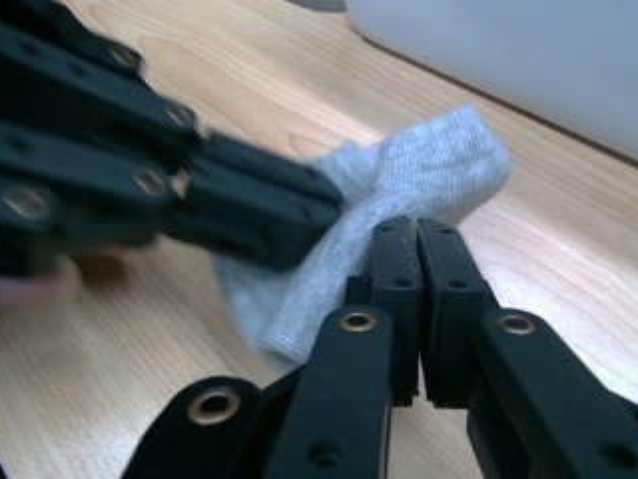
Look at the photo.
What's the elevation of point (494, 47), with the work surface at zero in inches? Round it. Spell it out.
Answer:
one inch
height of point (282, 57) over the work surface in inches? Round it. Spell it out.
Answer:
zero inches
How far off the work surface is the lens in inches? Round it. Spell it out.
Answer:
five inches
